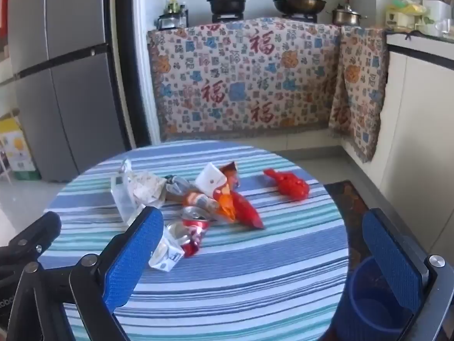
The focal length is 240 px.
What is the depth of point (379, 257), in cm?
8.3
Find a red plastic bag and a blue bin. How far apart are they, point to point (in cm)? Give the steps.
Red plastic bag: at (291, 183), depth: about 48.5 cm
Blue bin: at (369, 306), depth: about 57.3 cm
Offset across the image: about 52.6 cm
Depth offset = 57.3 - 48.5 = 8.8 cm
Total distance = sqrt(offset across the image^2 + depth offset^2) = sqrt(52.6^2 + 8.8^2) = 53.3 cm
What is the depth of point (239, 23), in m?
1.020
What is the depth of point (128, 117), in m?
1.083
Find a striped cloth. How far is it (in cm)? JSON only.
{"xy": [244, 292], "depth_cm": 29.5}
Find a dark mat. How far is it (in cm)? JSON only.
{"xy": [348, 203], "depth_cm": 111.7}
